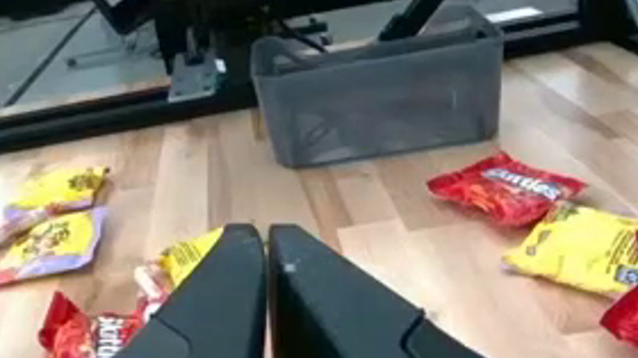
**Question:** What's nearer the camera in this picture, the spot at (x=431, y=308) or the spot at (x=228, y=293)?
**Answer:** The spot at (x=228, y=293)

**Question:** So how far away from us is the spot at (x=532, y=14) in this picture?
**Answer:** Approximately 838 mm

**Question:** Distance of the spot at (x=176, y=329) relative to the spot at (x=532, y=14)?
**Answer:** Approximately 827 mm

**Question:** How far apart are the spot at (x=372, y=149) and the spot at (x=431, y=308) in real space, point to point?
**Answer:** Approximately 208 mm

**Question:** Using depth, how far is the spot at (x=354, y=76) from the spot at (x=228, y=293)?
**Answer:** Approximately 499 mm

**Question:** Out of the spot at (x=176, y=329) and the spot at (x=251, y=215), which one is the farther away?
**Answer:** The spot at (x=251, y=215)

**Question:** The spot at (x=372, y=149) — depth?
**Answer:** Approximately 599 mm

**Question:** How far away from the viewer does the spot at (x=354, y=76) sit?
**Answer:** Approximately 570 mm

